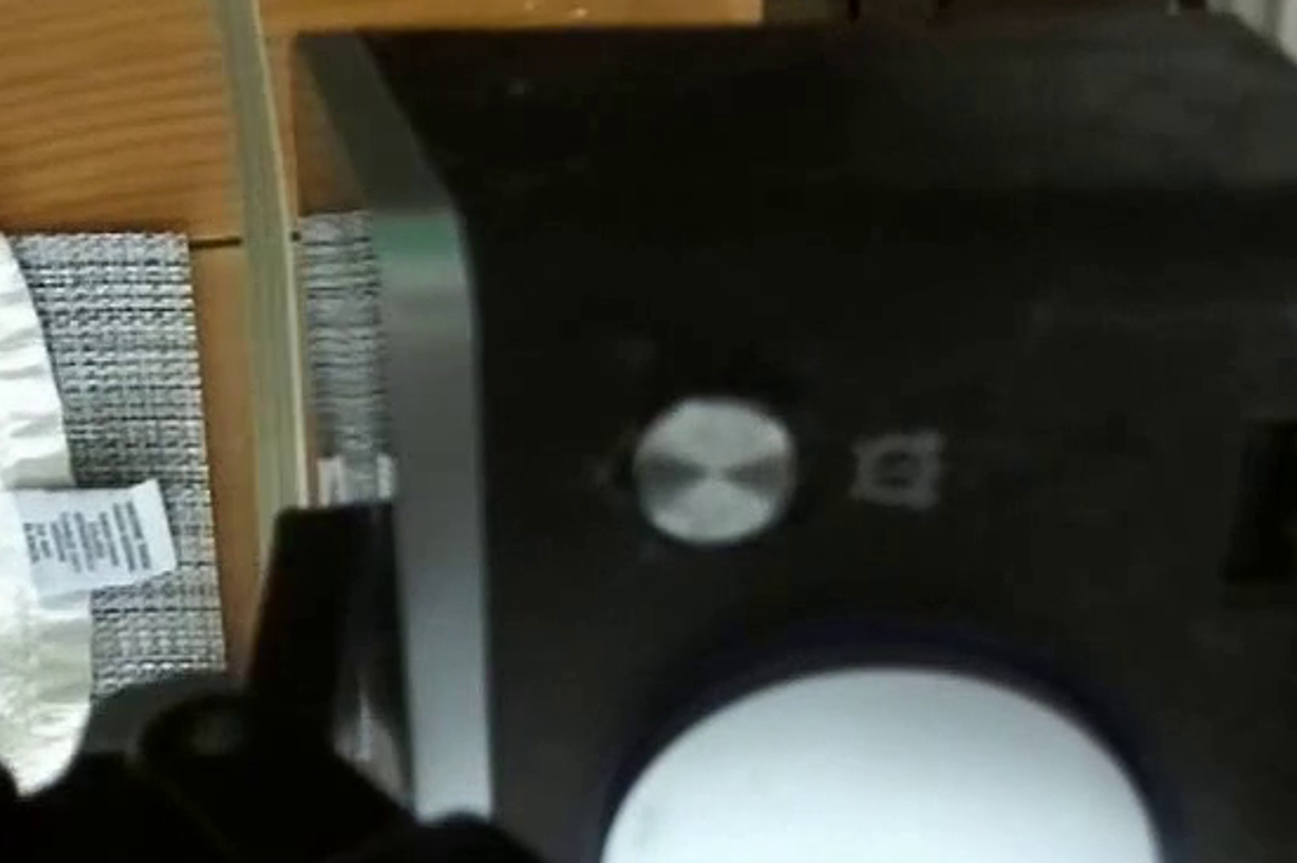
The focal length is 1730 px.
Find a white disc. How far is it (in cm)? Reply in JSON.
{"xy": [892, 821], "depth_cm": 13.0}
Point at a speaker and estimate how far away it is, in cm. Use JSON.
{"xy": [925, 338], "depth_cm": 12.0}
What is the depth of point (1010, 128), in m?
0.129
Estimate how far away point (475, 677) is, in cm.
12.9
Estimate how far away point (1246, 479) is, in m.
0.123
